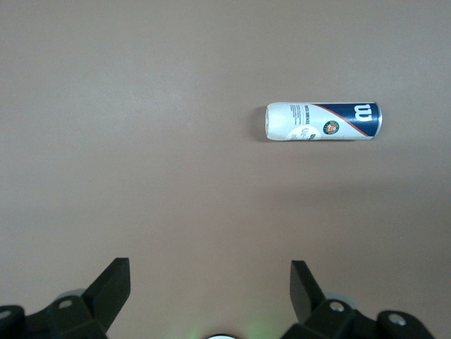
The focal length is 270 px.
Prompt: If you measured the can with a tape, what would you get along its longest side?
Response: around 21.6 centimeters

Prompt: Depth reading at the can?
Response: around 51.5 centimeters

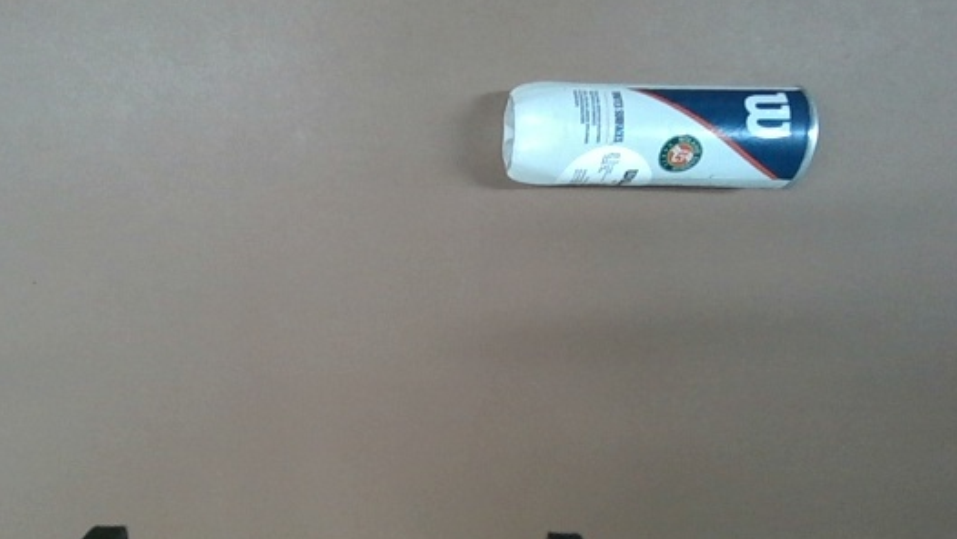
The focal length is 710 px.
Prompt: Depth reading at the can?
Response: around 49.7 centimeters

